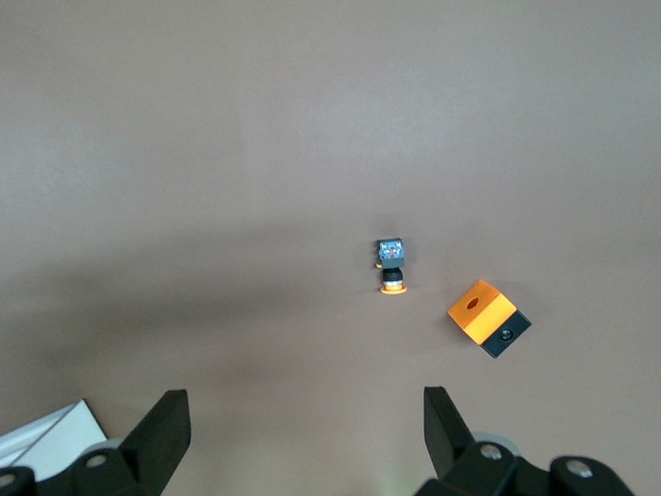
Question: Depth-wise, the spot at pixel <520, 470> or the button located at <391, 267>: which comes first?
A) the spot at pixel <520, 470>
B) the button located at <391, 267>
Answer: A) the spot at pixel <520, 470>

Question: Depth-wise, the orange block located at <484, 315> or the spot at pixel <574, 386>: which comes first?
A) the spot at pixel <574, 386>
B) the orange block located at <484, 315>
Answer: B) the orange block located at <484, 315>

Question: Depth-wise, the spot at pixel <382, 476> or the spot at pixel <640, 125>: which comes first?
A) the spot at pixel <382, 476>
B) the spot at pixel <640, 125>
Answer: B) the spot at pixel <640, 125>

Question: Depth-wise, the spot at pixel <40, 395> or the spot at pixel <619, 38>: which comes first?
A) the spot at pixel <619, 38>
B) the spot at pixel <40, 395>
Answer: A) the spot at pixel <619, 38>

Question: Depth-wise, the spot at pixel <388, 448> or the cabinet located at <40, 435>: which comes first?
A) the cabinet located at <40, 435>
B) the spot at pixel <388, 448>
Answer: A) the cabinet located at <40, 435>

